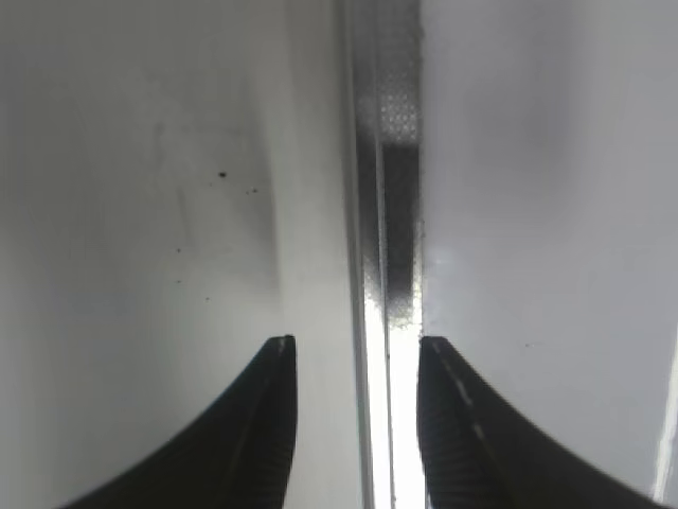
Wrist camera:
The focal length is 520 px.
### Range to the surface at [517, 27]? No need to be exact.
around 13 cm

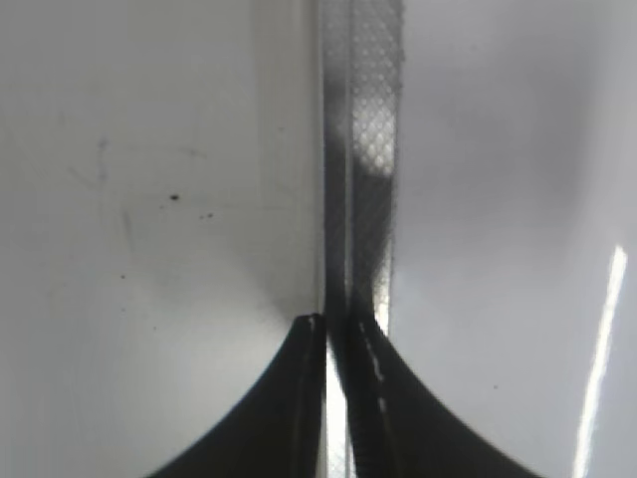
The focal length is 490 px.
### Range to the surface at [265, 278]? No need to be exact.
around 13 cm

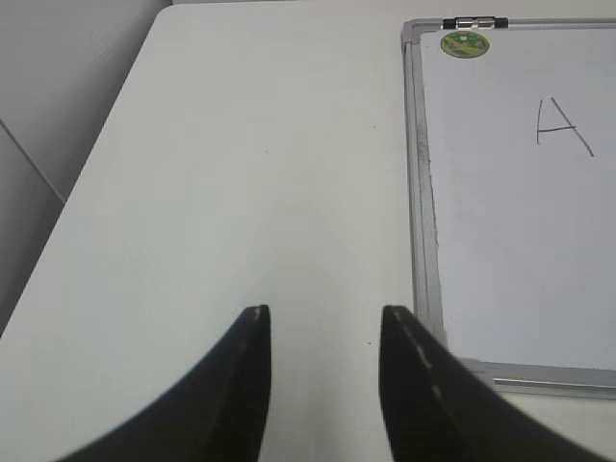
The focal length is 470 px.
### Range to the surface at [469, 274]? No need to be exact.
around 39 cm

